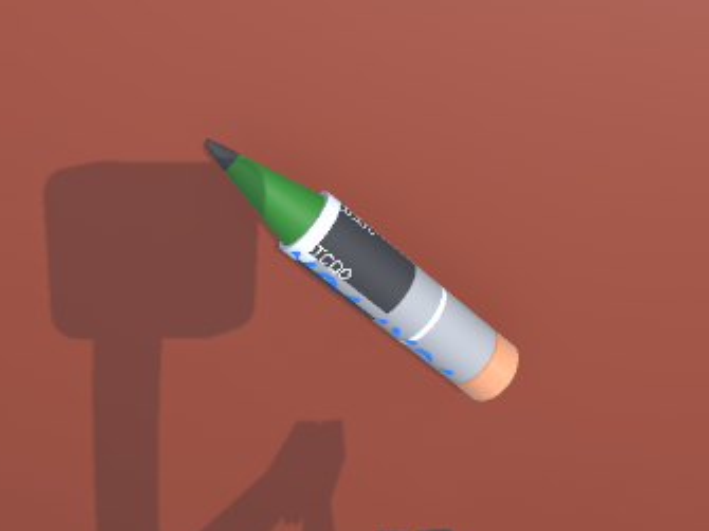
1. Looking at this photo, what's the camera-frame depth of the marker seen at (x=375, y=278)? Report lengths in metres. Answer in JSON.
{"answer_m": 0.201}
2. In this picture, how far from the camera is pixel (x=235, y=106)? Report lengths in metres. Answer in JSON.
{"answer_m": 0.196}
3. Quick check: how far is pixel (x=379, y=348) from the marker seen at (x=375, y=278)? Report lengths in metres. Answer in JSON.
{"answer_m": 0.038}
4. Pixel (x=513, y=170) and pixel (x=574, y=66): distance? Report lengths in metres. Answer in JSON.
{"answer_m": 0.030}
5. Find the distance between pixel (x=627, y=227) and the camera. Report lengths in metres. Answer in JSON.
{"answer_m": 0.213}
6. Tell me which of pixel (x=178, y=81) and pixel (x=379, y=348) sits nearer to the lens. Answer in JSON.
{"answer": "pixel (x=178, y=81)"}
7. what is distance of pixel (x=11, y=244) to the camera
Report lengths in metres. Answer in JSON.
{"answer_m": 0.215}
